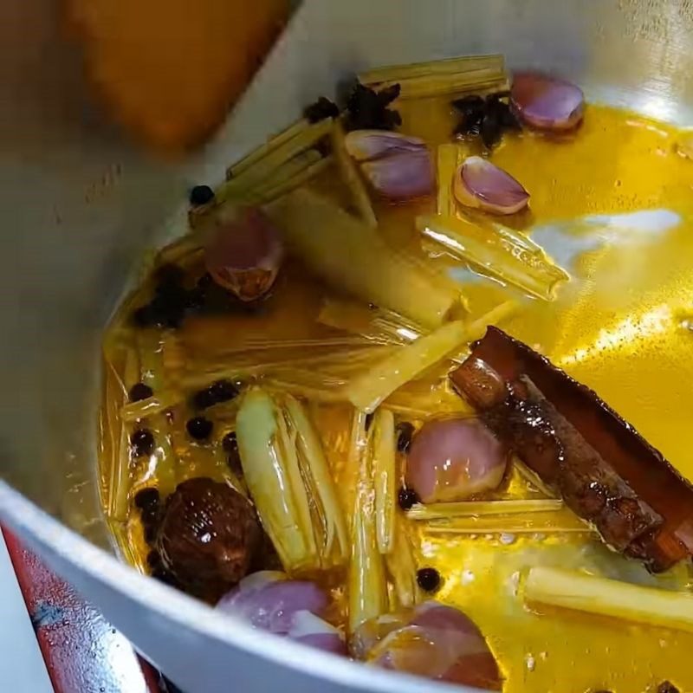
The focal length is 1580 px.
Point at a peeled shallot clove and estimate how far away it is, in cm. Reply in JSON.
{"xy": [284, 609], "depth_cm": 39.7}
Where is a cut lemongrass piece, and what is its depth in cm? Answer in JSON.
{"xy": [364, 539], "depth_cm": 41.7}
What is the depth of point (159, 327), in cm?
46.0
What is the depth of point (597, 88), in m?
0.523
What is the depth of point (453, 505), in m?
0.423
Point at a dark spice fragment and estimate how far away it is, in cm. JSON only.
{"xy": [485, 118], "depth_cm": 49.8}
